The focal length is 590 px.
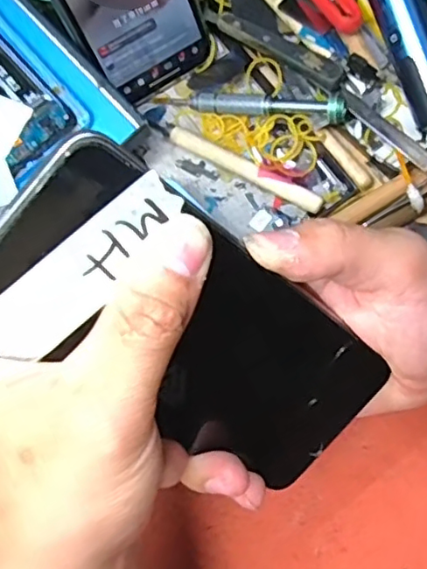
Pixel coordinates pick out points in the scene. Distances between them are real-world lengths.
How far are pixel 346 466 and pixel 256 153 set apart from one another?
0.187 metres

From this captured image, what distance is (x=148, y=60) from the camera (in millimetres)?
359

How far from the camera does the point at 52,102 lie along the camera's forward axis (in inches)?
13.09

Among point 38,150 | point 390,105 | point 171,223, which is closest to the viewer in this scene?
point 171,223

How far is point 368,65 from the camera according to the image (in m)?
0.351

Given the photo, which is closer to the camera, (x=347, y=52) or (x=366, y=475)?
(x=366, y=475)

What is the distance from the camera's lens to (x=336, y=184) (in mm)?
349

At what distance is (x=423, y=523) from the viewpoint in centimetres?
29.3

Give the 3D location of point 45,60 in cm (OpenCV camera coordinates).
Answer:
(-9.7, -13.0, 34.7)

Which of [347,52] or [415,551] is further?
[347,52]

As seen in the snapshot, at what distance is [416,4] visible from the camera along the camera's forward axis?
0.328 meters

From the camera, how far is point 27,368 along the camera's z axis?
18.1 centimetres

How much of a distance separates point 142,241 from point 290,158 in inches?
7.84

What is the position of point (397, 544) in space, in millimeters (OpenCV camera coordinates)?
(92, 129, 290)

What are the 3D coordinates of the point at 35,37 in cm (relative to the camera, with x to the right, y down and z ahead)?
(-10.5, -14.7, 35.3)

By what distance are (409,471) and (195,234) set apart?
198 mm

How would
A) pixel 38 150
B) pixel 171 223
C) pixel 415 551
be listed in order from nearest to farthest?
pixel 171 223 < pixel 415 551 < pixel 38 150

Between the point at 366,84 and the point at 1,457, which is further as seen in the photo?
the point at 366,84

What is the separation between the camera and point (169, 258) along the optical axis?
175mm

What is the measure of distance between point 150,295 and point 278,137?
217 mm

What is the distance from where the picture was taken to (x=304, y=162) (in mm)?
355

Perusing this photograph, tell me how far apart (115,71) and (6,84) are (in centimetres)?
6.2

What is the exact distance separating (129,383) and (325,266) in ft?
0.245
